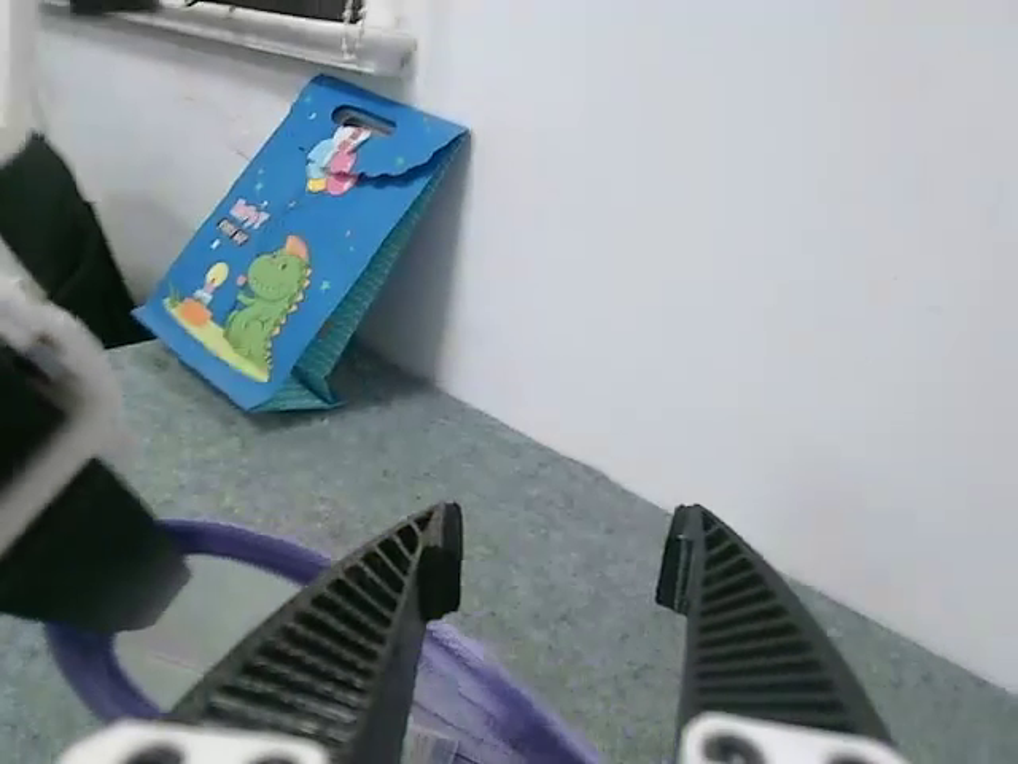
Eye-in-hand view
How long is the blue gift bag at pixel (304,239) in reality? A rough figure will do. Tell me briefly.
Measured end to end, the blue gift bag at pixel (304,239) is approximately 0.27 meters.

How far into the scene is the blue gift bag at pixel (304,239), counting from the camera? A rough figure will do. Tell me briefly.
The distance between the lens and the blue gift bag at pixel (304,239) is 0.56 meters.

